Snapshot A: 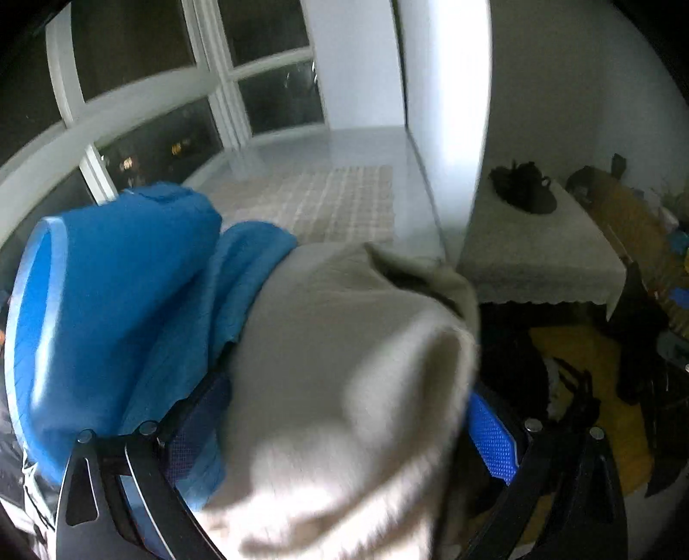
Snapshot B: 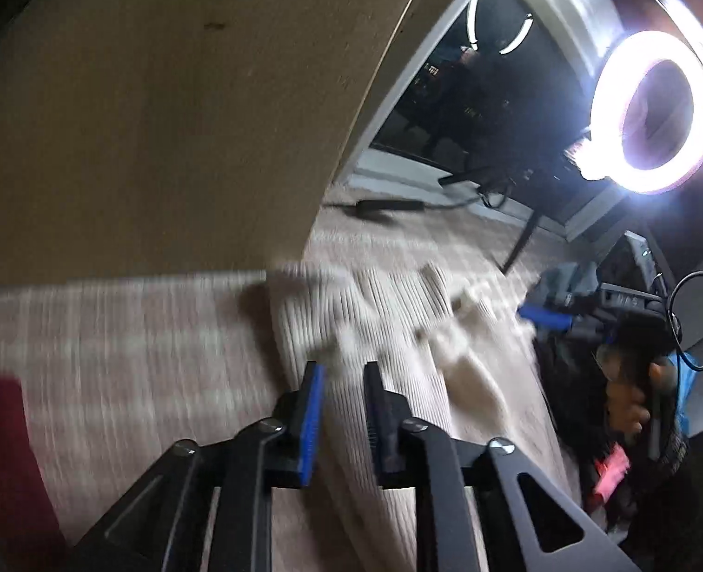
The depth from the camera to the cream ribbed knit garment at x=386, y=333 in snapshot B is 0.178m.
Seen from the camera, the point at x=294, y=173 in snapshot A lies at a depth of 0.642m.
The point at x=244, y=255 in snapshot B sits 0.191m from the camera.
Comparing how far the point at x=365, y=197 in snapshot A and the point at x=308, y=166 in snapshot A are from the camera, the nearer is the point at x=365, y=197 in snapshot A.
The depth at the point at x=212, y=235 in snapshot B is 0.167m.
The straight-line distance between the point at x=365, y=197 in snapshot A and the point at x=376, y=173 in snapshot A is 0.113m.
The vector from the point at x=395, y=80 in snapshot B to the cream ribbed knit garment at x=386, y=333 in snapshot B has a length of 0.207m.
